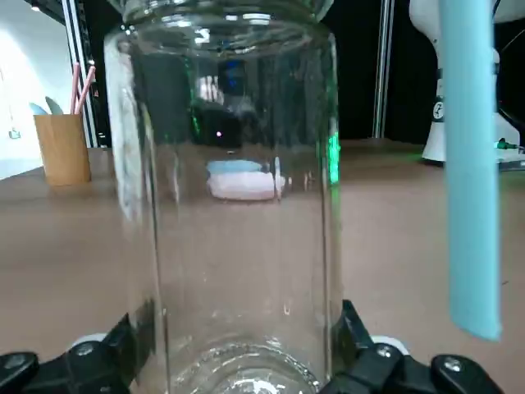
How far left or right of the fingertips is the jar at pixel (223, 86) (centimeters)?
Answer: left: 0.4cm
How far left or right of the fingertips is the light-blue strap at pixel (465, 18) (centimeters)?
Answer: right: 7.2cm
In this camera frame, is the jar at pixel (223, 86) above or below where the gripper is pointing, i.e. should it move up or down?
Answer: up
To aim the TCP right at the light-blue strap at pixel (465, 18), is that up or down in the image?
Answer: up
